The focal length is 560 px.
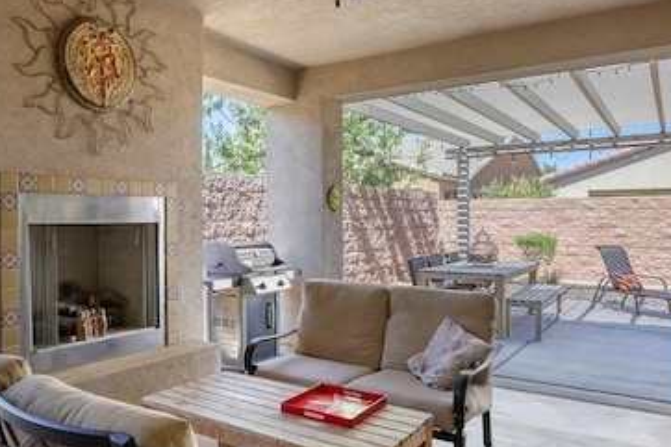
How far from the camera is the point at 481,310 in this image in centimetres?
316

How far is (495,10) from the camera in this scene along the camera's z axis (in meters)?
4.12

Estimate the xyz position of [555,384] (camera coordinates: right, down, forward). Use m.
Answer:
(1.67, 1.25, 4.52)

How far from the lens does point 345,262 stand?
6.94 m

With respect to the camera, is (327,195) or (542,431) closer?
(542,431)

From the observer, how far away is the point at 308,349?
3.54m

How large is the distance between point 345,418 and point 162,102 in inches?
98.1

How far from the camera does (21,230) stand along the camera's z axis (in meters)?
2.85

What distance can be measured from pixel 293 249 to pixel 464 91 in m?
2.37

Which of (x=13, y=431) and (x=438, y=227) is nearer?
(x=13, y=431)

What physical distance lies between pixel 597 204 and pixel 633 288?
2.39m

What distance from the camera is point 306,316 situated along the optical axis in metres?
3.62

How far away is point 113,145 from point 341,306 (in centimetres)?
175

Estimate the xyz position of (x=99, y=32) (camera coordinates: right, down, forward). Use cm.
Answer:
(-143, -115, 325)

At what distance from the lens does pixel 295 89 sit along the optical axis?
18.0 ft

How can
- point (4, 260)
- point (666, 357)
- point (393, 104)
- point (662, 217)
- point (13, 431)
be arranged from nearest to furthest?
1. point (13, 431)
2. point (4, 260)
3. point (666, 357)
4. point (393, 104)
5. point (662, 217)

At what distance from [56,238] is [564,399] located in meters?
3.67

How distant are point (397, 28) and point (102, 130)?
238 cm

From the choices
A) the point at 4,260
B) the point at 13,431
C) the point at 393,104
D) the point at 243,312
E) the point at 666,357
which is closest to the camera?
the point at 13,431

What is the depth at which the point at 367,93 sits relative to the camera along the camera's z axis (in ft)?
17.2

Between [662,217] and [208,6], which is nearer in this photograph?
[208,6]

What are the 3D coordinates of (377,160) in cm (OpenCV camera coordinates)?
(64, -103, 932)

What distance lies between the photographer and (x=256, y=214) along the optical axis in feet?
19.7
